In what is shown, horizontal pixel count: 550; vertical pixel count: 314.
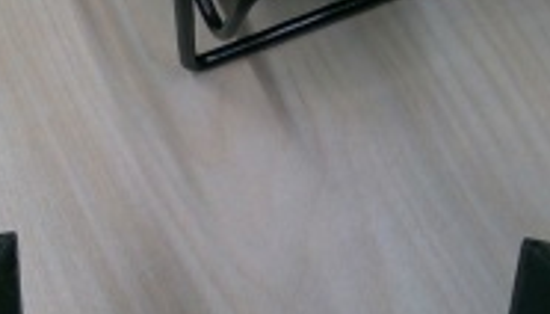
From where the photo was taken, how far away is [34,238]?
144mm

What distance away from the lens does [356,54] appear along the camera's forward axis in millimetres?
170

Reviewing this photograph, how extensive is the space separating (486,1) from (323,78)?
5.0cm

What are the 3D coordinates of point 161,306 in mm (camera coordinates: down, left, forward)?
(34, 26, 140)

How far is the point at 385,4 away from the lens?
178 millimetres

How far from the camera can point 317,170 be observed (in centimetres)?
15.7

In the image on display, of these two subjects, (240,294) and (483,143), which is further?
(483,143)

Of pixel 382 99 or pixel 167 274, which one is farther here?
pixel 382 99

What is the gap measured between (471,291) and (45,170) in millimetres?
103

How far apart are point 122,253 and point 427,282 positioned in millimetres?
70

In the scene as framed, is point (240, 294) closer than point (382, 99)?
Yes

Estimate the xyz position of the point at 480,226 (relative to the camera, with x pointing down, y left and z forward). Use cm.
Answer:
(1.7, -4.7, 15.5)

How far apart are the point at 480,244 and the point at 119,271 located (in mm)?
83

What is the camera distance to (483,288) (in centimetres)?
14.9

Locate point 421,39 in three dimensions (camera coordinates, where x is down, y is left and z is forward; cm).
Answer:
(-2.9, -3.7, 17.4)

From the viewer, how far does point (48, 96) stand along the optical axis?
0.520 feet

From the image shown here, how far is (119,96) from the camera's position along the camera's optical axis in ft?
0.525

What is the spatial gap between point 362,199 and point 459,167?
2.5 cm

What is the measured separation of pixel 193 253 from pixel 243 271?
1.2 centimetres

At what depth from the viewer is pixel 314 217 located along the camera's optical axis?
152 mm

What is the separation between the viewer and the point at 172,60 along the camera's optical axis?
0.166m
